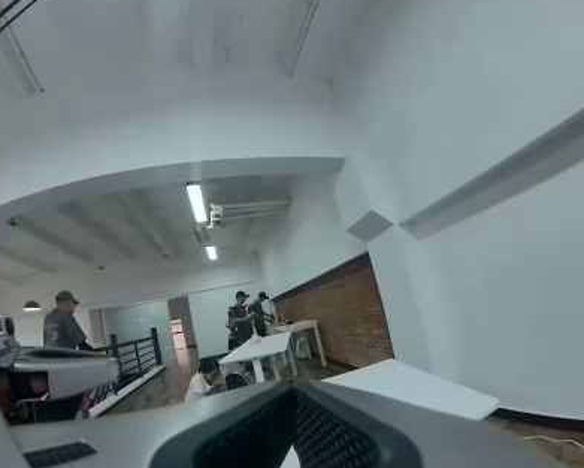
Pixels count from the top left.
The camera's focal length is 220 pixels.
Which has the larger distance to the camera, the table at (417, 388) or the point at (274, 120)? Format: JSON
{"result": "point at (274, 120)"}
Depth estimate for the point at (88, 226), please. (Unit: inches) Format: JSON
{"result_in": 133.5}
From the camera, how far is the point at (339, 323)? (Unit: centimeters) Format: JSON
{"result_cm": 270.5}
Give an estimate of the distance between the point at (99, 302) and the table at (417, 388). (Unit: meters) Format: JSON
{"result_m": 6.641}
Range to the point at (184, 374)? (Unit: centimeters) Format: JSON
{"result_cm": 386.4}
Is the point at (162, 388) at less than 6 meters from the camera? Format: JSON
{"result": true}
